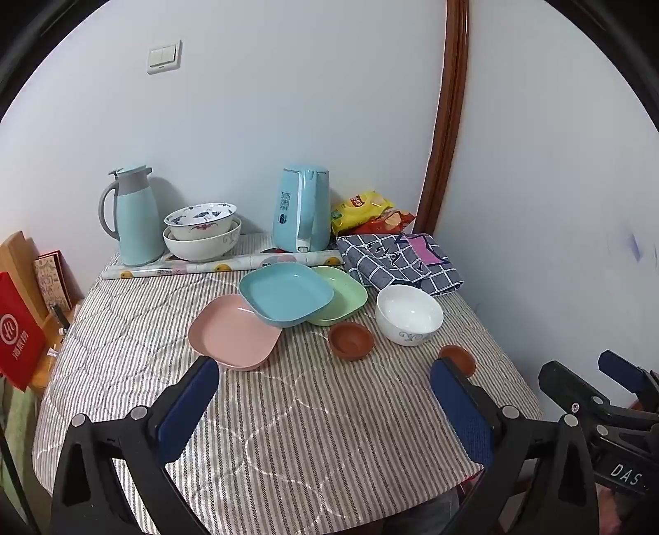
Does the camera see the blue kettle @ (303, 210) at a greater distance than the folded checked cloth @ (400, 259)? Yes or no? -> no
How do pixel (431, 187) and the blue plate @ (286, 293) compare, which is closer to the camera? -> blue plate @ (286, 293)
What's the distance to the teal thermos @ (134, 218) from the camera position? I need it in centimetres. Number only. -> 44.3
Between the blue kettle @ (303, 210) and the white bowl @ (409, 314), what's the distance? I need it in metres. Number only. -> 0.286
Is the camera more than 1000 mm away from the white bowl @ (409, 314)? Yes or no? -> no
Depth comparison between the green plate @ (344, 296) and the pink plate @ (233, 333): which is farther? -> green plate
